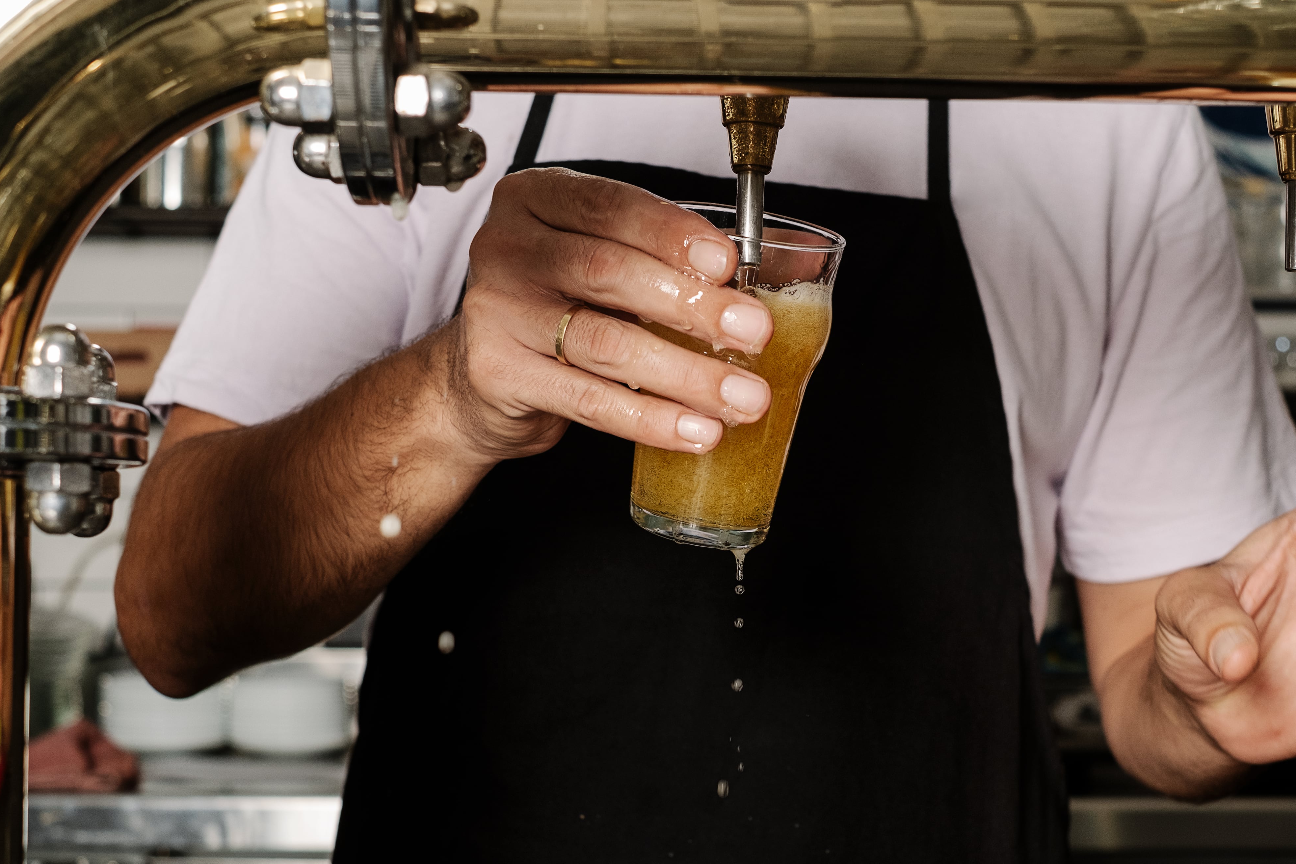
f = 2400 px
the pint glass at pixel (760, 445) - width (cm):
6.0
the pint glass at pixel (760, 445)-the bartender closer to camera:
pint glass
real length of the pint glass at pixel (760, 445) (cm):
11.5
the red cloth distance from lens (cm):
178.9
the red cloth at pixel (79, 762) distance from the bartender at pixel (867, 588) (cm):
89.6
